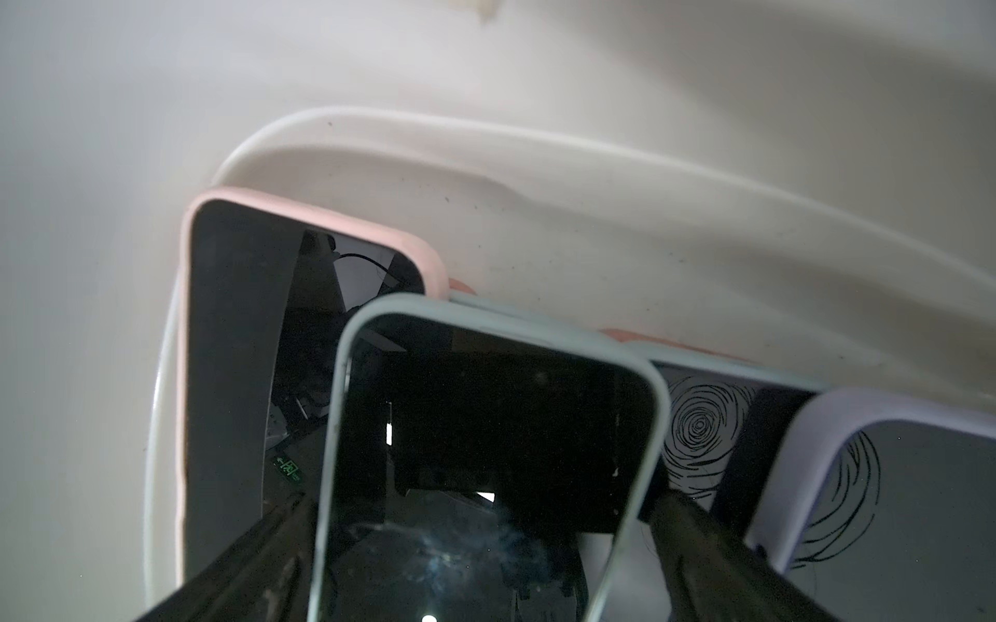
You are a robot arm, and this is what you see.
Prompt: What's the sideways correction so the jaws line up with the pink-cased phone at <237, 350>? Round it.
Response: 0.07 meters to the left.

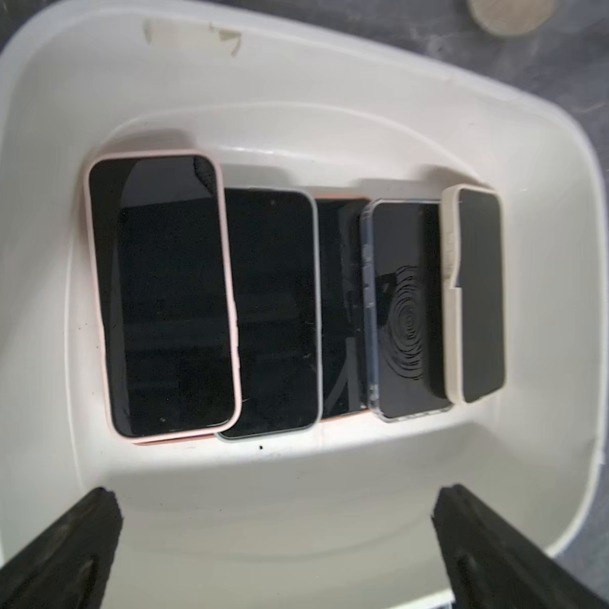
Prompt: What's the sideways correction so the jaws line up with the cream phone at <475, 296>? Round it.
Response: 0.15 meters to the right.

